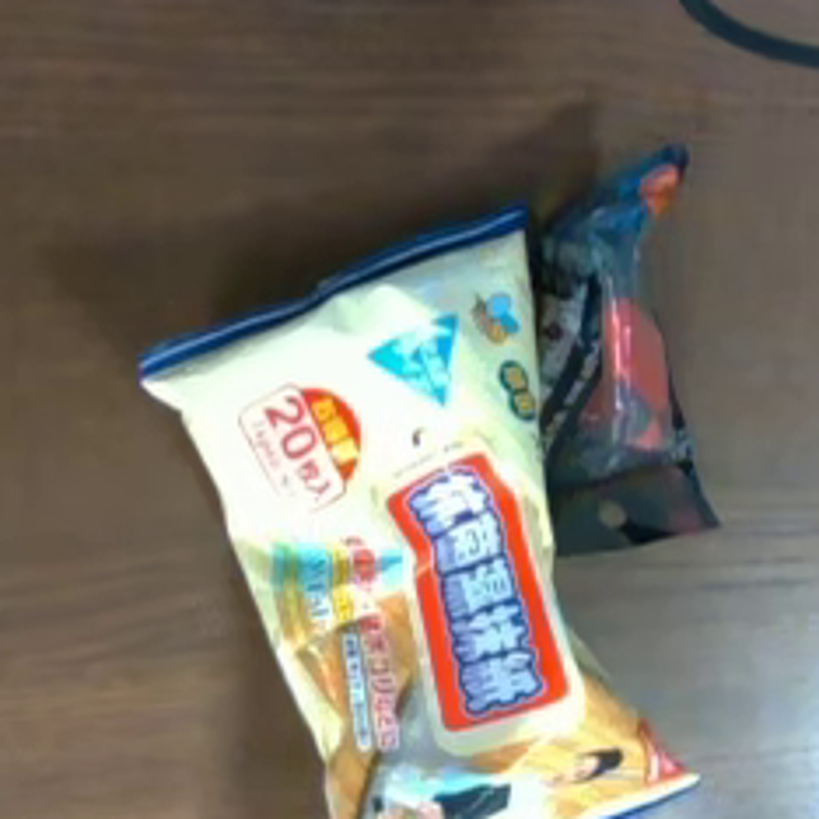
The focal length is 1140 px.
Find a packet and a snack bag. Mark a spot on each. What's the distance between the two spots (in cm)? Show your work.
Packet: at (614, 432), depth ≈ 37.8 cm
Snack bag: at (358, 397), depth ≈ 35.9 cm
Gap across the image ≈ 8.4 cm
Depth gap = 37.8 - 35.9 = 1.9 cm
Total distance = √(gap across the image² + depth gap²) = √(8.4² + 1.9²) = 8.6 cm
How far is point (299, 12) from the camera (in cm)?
36.7
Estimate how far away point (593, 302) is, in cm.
37.1
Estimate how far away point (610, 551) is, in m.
0.399
